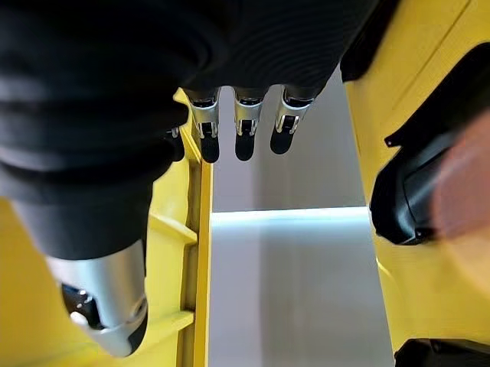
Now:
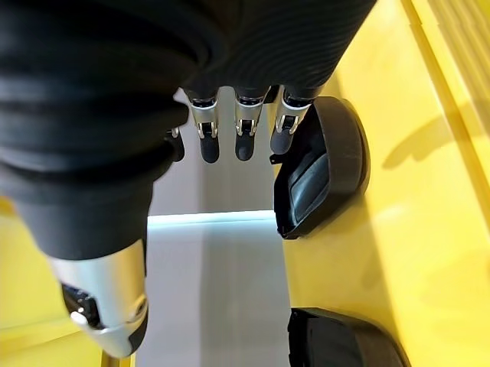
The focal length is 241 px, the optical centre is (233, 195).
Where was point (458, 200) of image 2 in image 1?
out of view
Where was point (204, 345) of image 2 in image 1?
[266, 351]
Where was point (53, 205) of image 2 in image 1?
on the gripper
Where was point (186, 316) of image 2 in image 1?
[245, 318]
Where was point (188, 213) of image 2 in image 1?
[245, 210]
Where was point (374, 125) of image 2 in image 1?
out of view
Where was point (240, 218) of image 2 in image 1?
[301, 216]
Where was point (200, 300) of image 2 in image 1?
[259, 302]
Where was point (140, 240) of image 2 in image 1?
on the gripper
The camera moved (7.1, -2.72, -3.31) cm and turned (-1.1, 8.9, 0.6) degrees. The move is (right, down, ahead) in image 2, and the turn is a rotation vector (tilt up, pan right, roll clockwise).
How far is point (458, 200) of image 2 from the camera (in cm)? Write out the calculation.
In image 1: out of view, so can't triangulate
Depth: about 14.6 cm
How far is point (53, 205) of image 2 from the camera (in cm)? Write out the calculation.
In image 1: it moves with the camera, so can't triangulate
Depth: about 5.4 cm
